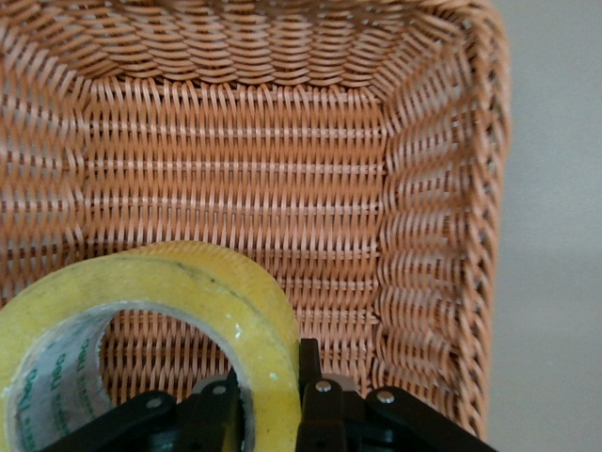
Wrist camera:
Q1. What distance is the tape at pixel <188, 311> from the camera at, in centimetres? Number only.
A1. 10.7

